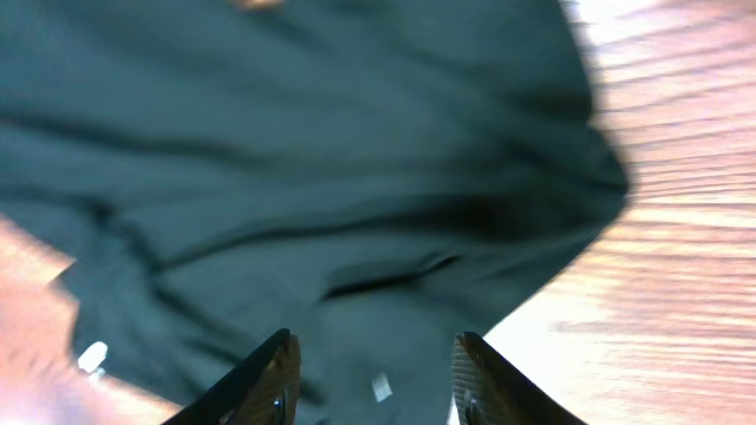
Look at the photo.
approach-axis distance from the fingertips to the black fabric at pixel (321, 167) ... 15.5 centimeters
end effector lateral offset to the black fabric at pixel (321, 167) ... left: 3.4 centimeters
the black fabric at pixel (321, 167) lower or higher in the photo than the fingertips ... higher
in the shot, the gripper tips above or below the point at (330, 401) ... above
